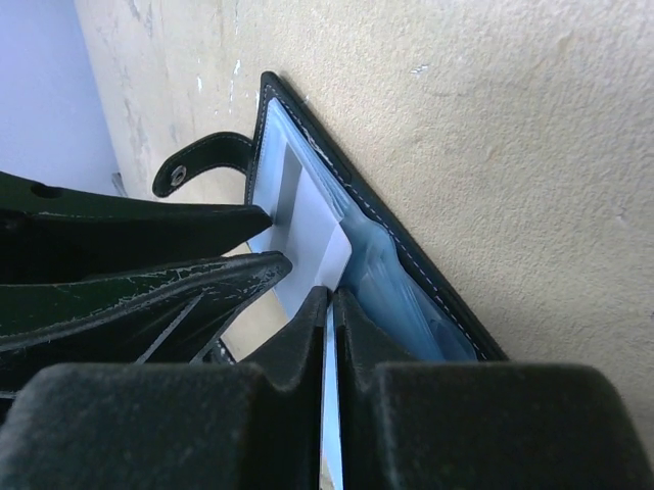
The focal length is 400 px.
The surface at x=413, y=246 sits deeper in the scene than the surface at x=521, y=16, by 4.2 centimeters.
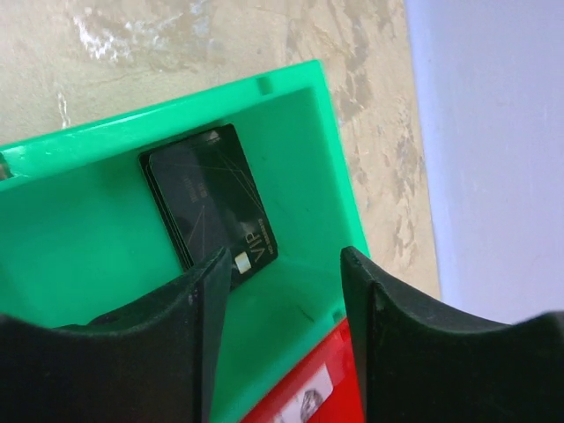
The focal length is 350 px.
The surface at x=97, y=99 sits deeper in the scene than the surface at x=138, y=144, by 6.1 centimeters.
